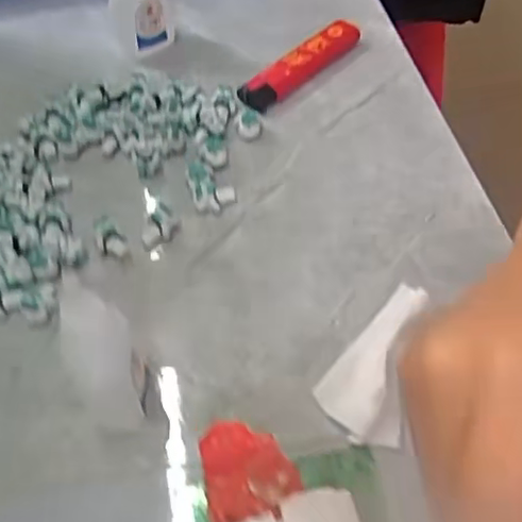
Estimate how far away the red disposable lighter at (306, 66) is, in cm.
35.5
